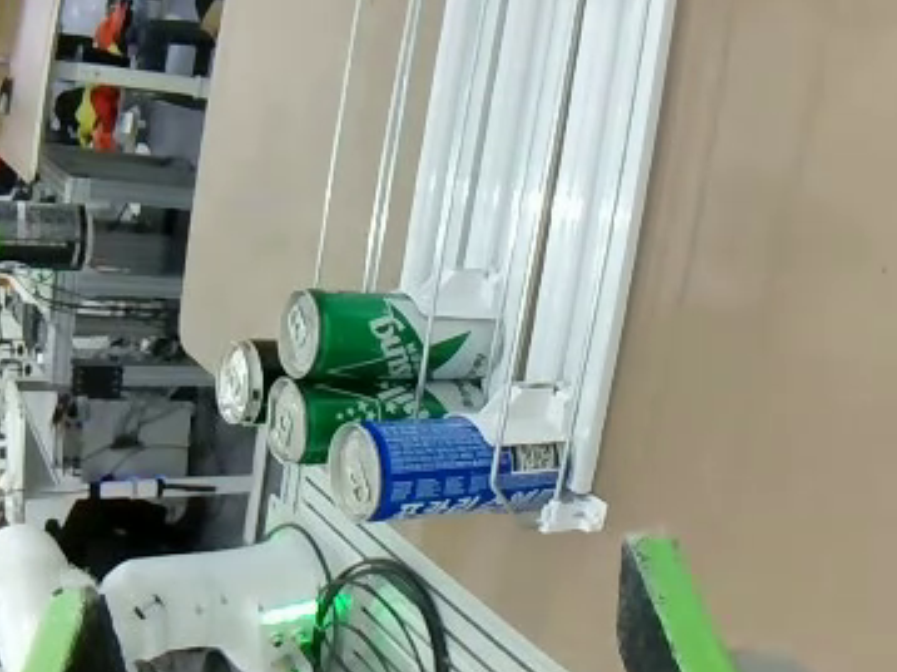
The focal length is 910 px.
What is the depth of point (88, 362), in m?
2.771
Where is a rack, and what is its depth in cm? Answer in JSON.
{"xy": [517, 101], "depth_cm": 57.3}
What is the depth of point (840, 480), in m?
0.387
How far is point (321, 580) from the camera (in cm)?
106.7
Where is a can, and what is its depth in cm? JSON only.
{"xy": [394, 470], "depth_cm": 44.9}
